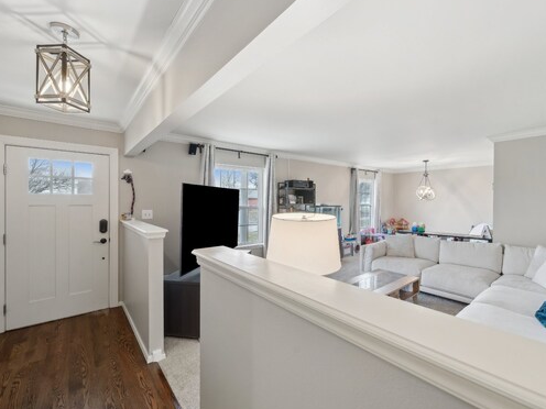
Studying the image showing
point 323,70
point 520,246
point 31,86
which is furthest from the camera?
point 520,246

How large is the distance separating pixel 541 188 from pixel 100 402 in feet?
17.3

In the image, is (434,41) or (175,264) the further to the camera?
(175,264)

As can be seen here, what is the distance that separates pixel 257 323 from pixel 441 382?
71cm

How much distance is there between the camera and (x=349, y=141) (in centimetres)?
435

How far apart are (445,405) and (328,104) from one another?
2642 millimetres

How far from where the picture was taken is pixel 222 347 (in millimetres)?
1358

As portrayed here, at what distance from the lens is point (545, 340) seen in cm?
193

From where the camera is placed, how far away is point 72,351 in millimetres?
2714

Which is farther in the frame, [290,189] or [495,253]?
[290,189]

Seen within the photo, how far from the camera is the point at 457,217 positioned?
683 cm

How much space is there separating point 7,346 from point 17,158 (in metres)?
1.85

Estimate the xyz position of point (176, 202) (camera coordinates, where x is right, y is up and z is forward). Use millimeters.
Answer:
(-1360, 28, 4145)

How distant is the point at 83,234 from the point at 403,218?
7.51m

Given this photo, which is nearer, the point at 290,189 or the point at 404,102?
the point at 404,102

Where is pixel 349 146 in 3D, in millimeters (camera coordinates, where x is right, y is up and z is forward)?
(1346, 1006, 4773)

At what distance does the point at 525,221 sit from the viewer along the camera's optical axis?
368cm

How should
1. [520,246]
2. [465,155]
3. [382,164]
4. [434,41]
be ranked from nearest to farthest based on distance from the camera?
[434,41], [520,246], [465,155], [382,164]

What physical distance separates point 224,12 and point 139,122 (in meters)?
1.97

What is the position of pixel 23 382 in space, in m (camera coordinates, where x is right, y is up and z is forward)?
(-1.88, -1.35, 2.30)

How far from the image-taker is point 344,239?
6309 millimetres

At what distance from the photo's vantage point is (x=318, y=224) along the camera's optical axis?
1.48 metres

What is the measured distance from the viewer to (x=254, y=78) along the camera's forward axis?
87.4 inches
